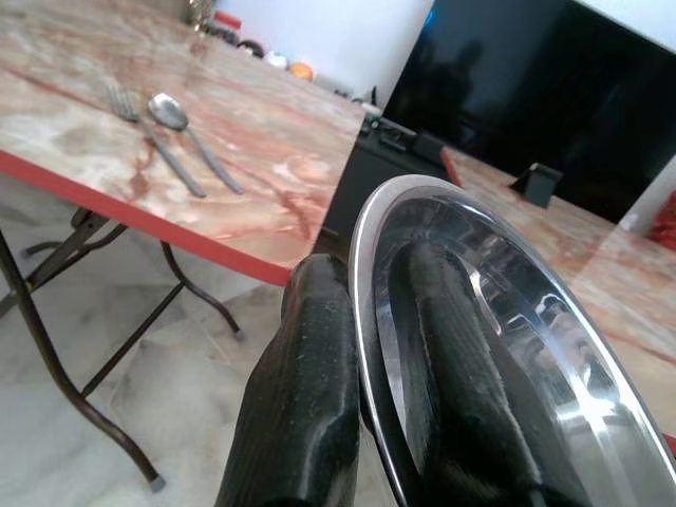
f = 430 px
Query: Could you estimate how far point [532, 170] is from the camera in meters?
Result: It's 0.917 m away.
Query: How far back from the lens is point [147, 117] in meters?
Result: 0.471 m.
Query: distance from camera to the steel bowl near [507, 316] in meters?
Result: Roughly 0.189 m.
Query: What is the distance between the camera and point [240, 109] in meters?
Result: Estimated at 0.643 m.
